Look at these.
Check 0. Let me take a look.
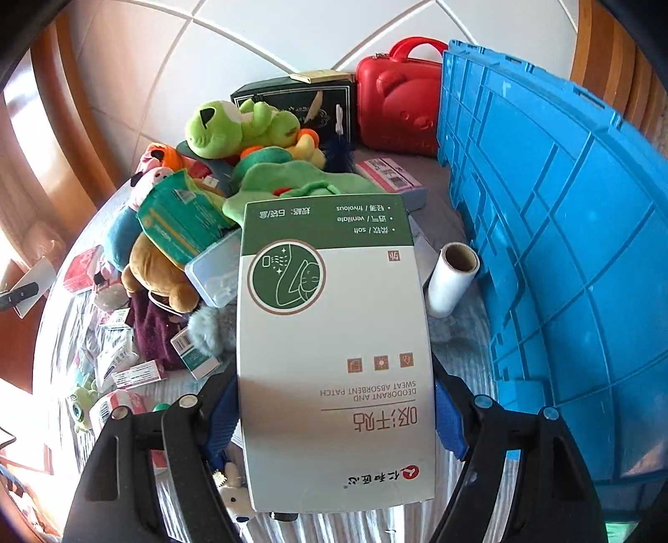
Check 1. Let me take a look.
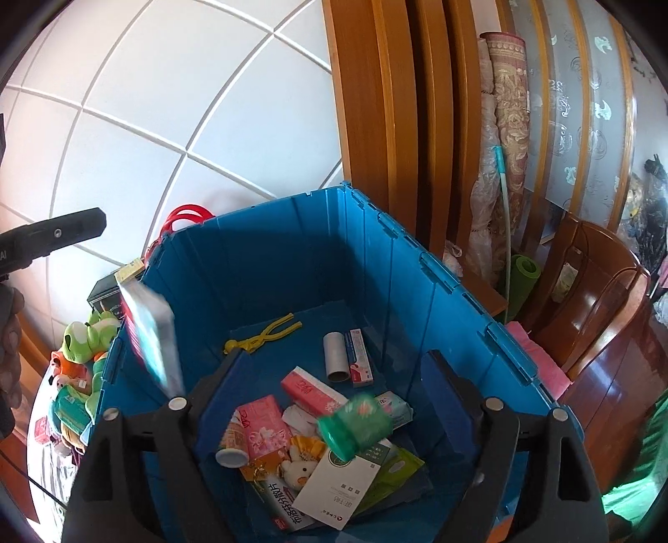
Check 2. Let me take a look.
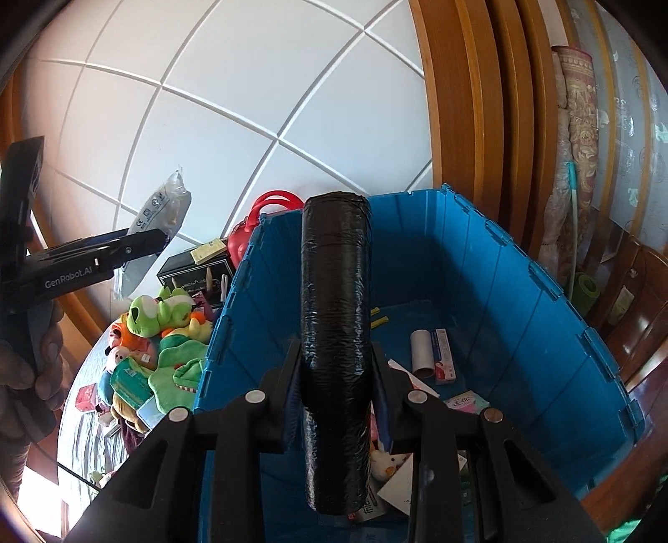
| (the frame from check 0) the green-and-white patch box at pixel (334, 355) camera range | 8.8 cm |
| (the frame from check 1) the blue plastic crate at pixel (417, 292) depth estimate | 29.0 cm |
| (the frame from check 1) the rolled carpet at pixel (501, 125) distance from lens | 59.0 cm |
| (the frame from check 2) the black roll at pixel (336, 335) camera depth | 10.4 cm |
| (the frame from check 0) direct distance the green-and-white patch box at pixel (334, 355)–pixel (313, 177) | 30.2 cm |
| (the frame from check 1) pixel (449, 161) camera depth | 62.9 cm |
